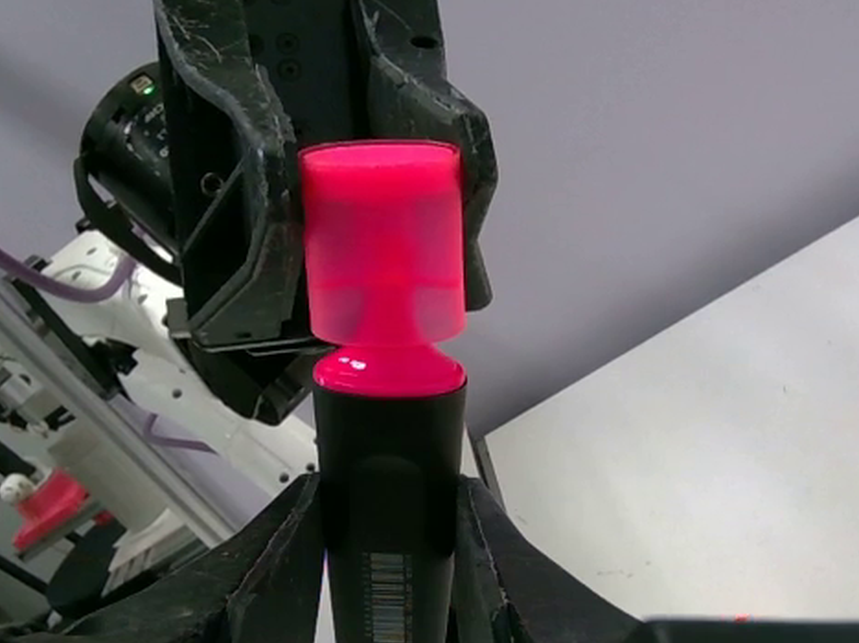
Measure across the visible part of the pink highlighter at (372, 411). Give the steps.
Actual span ~ 2.7 cm
Endpoints: (316, 414), (463, 407)
Span in the image = sqrt((463 - 316)**2 + (414 - 407)**2) = 147 px
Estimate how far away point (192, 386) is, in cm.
49.8
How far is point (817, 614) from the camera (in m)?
0.407
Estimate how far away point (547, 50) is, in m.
0.649
